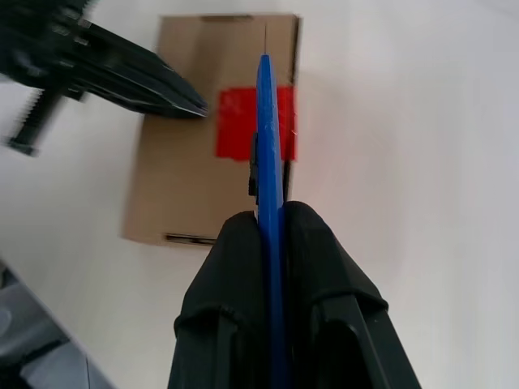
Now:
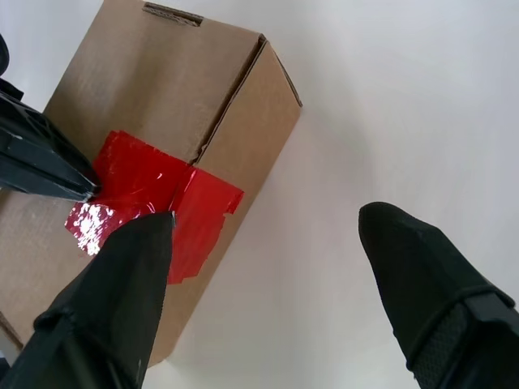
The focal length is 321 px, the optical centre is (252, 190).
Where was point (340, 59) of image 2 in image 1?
[320, 94]
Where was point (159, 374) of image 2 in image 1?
[166, 298]
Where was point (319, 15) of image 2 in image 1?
[310, 61]
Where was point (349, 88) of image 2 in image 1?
[324, 115]
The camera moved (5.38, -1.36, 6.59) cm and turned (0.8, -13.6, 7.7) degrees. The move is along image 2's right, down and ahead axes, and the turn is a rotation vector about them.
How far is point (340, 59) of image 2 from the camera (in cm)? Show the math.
In image 1: (320, 94)
Lens distortion: small
With the camera's turn undone = (320, 94) rotated by (-0.8, 13.6, -7.7) degrees = (390, 77)
Shift in x = 390 - 340 = 50 px
Pixels from centre = 390 - 252 = 138 px
Depth = (focal length * move right - pixels from centre * move ahead) / shift = (321 * 5.38 - 138 * 6.59) / 50 = (1726.98 - 909.42) / 50 = 817.56 / 50 = 16.4 cm
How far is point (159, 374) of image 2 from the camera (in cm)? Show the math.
In image 1: (166, 298)
Lens distortion: small
With the camera's turn undone = (166, 298) rotated by (-0.8, 13.6, -7.7) degrees = (259, 305)
Shift in x = 259 - 159 = 100 px
Pixels from centre = 259 - 252 = 7 px
Depth = (focal length * move right - pixels from centre * move ahead) / shift = (321 * 5.38 - 7 * 6.59) / 100 = (1726.98 - 46.13) / 100 = 1680.85 / 100 = 16.8 cm
